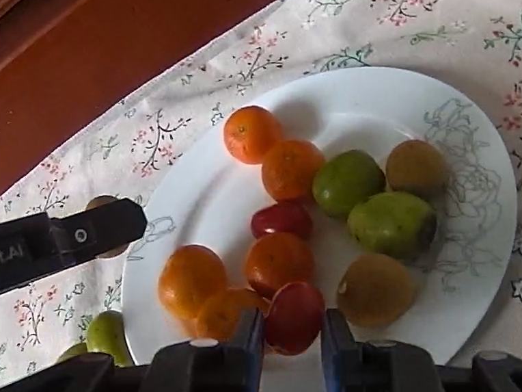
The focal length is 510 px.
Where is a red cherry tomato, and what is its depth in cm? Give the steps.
Location: (290, 214)
Edge pixels: (251, 219), (311, 221)
Span in pixels = √((311 - 251)² + (221 - 219)²) = 60 px
Real span ≈ 2.9 cm
Distance = focal length × real span / span in pixels = 510 × 2.9 / 60 = 24.6 cm
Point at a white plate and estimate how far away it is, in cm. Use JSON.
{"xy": [206, 202], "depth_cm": 28.8}
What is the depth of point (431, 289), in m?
0.191
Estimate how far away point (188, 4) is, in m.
0.362
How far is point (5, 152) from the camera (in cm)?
39.6
